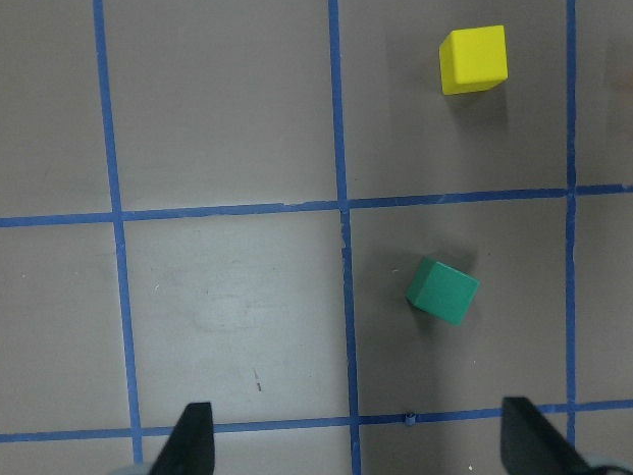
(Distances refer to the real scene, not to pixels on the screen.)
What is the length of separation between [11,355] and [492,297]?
52.2cm

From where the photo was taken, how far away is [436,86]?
1.599 ft

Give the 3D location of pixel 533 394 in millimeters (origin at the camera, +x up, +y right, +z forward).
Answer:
(-173, 239, 519)

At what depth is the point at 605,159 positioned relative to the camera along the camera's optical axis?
1.628ft

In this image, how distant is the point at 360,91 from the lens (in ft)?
1.598

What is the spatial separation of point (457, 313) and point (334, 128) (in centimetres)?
22.2

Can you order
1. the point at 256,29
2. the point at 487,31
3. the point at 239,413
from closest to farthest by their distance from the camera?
the point at 487,31, the point at 256,29, the point at 239,413

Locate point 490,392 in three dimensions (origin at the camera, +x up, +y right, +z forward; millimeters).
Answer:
(-171, 191, 517)

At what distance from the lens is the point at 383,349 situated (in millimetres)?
511

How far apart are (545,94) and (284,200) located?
0.292 metres

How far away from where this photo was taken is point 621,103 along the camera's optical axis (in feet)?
1.612

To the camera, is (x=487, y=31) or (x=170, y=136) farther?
(x=170, y=136)

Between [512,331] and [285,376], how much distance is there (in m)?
0.250

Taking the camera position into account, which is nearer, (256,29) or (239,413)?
(256,29)

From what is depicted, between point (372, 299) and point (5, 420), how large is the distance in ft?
1.388

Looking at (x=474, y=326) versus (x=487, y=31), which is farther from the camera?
(x=474, y=326)

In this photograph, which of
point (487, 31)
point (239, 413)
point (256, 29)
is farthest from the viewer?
point (239, 413)

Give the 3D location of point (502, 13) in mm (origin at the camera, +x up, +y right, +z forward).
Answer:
(228, 189, 482)

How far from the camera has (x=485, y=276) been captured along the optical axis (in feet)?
1.659

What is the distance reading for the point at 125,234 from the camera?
1.631 feet

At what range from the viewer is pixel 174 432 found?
12.5 centimetres

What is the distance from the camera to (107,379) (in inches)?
20.12

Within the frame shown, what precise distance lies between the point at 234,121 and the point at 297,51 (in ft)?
0.313
